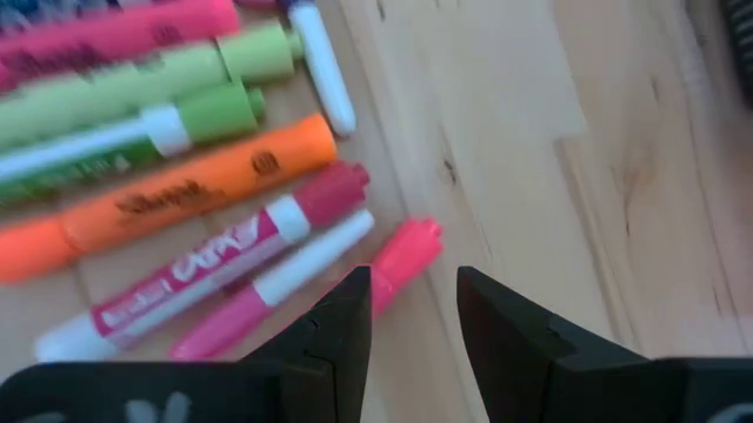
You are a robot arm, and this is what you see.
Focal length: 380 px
Does the hand's line of travel pass the outermost pink marker at pixel (406, 252) at a distance of 21 mm or less? Return a boolean.
Answer: true
Along the direction of approach, how far does the outermost pink marker at pixel (406, 252) lie ahead of the tips? (Unit: millimetres) A rough figure will do. Answer in a sentence.
Answer: Measured along the approach axis, the fingertips are short of the outermost pink marker at pixel (406, 252) by 36 mm.
